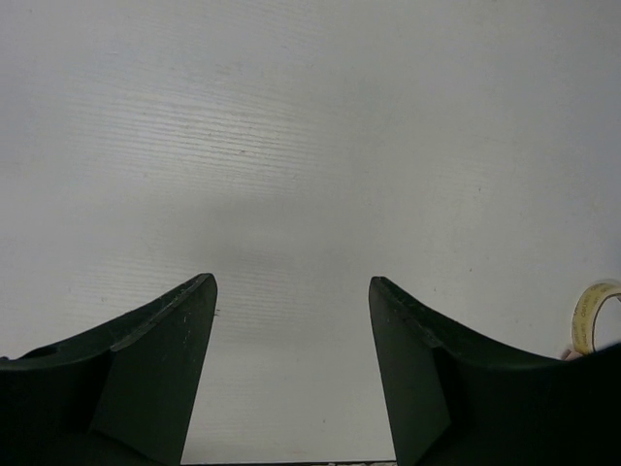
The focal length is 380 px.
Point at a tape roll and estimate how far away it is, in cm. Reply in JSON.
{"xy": [598, 293], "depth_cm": 37.2}
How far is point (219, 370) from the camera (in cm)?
31.3
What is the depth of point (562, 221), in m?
0.36
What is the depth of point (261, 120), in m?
0.29
